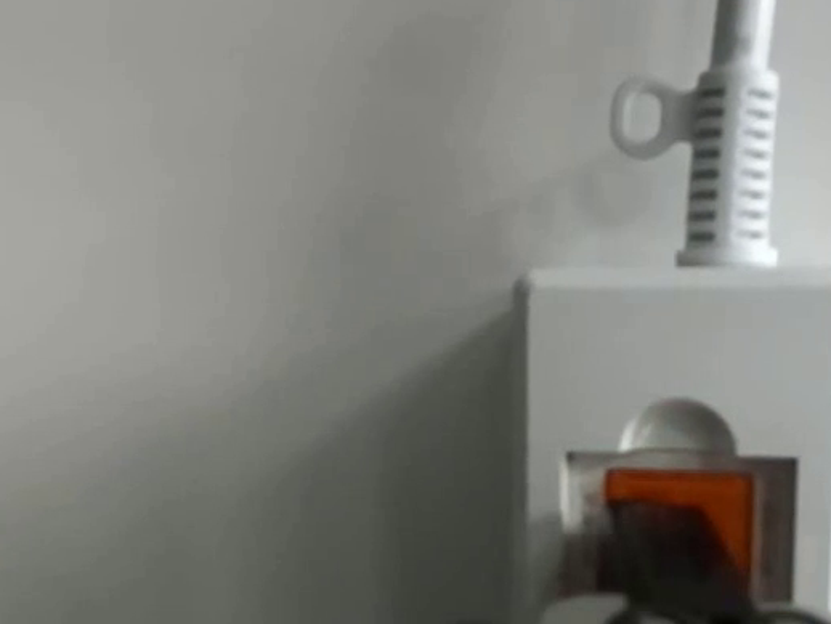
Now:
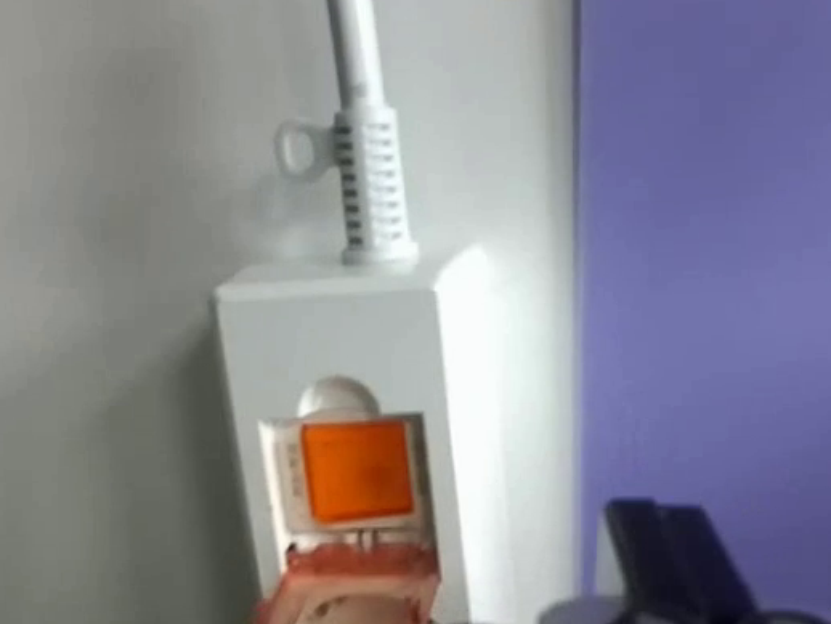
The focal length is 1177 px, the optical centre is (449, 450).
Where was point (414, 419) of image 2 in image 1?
moved
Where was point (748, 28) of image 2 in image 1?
out of view
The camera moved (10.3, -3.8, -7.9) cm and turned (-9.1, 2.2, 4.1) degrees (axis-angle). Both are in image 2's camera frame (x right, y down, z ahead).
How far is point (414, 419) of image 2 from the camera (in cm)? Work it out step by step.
In image 1: it moved, so can't triangulate
Depth by eye ~ 24.0 cm
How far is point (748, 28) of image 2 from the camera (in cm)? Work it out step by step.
In image 1: out of view, so can't triangulate
Depth by eye ~ 23.1 cm
